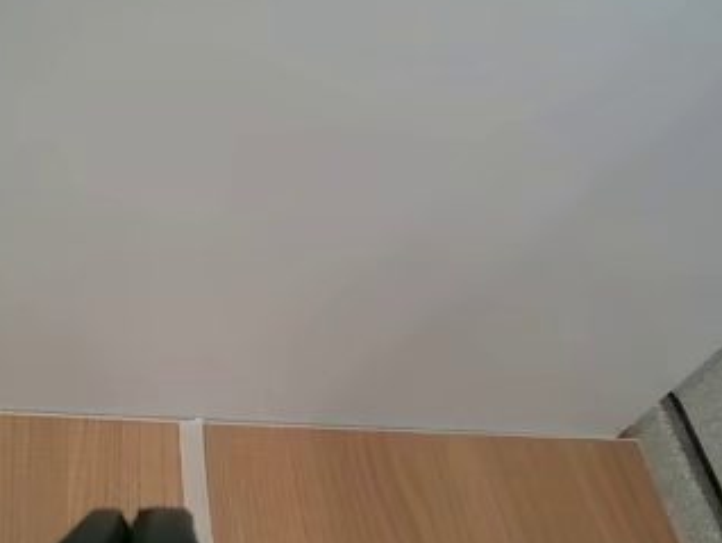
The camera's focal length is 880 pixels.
Is pixel (198, 266) in front of pixel (69, 48), as seen from the camera?
[A] No [B] Yes
=> A
What distance separates pixel (364, 198) from the camera?
[A] 33.4 cm [B] 68.1 cm
=> A
How far off is pixel (119, 371) from whoever took this picture?
[A] 115.9 cm [B] 39.1 cm [C] 56.2 cm [D] 80.7 cm
=> B
